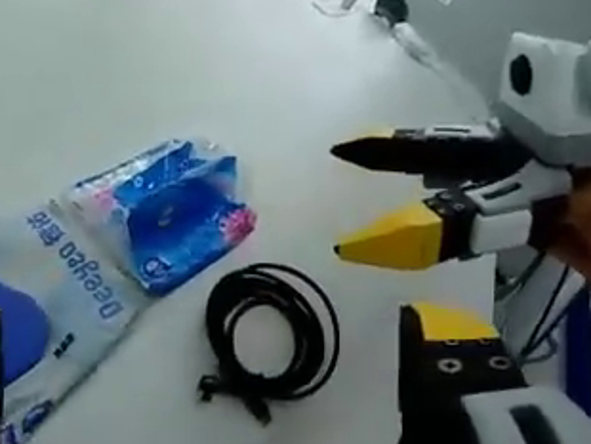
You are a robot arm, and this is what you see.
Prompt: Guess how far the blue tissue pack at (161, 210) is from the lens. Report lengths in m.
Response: 0.283m

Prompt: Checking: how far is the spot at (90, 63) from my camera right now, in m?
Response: 0.351m

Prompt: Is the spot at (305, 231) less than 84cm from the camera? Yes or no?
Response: yes

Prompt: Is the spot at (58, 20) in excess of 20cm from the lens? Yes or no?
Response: yes

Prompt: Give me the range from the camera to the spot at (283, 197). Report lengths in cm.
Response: 41.2cm

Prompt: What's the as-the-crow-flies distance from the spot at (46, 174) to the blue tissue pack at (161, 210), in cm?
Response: 9.6cm

